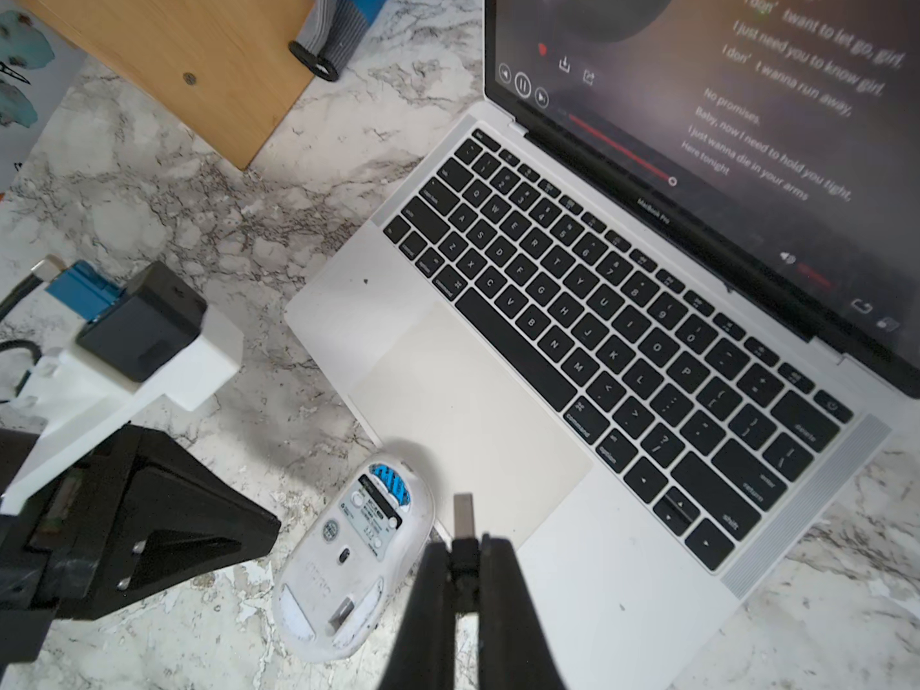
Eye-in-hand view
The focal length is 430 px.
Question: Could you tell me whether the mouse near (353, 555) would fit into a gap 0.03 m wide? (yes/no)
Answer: No.

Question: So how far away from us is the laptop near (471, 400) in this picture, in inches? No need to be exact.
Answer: 11

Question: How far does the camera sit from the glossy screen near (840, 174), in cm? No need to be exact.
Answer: 18

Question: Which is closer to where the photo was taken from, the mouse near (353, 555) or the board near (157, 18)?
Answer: mouse

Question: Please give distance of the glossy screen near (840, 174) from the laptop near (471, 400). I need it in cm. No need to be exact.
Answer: 20

